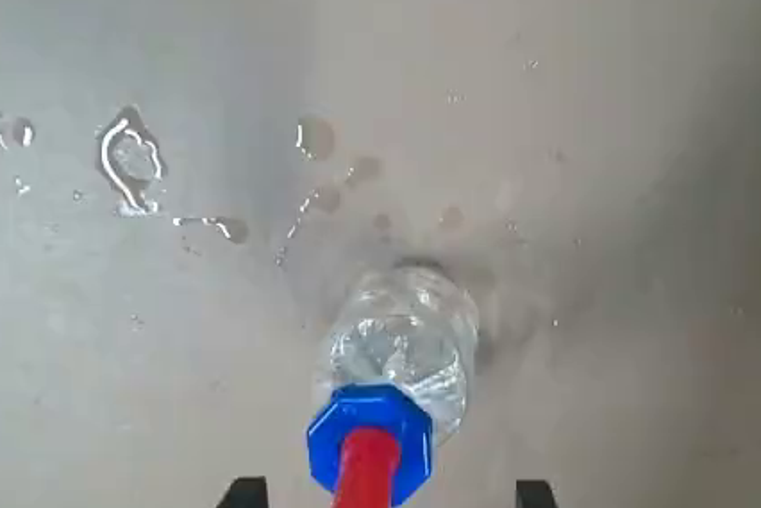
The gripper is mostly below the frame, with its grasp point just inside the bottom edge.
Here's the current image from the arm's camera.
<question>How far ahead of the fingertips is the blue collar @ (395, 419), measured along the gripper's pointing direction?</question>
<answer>0.04 meters.</answer>
